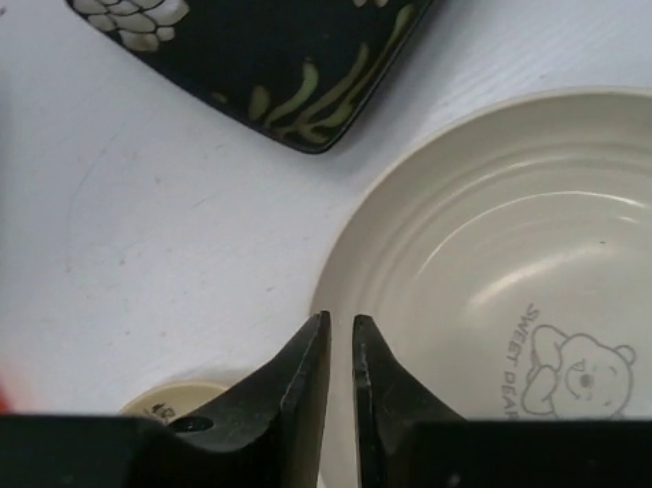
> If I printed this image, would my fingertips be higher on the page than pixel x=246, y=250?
No
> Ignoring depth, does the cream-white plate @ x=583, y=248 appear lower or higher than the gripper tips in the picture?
Higher
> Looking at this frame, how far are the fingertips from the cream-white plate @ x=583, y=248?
Approximately 10.2 cm
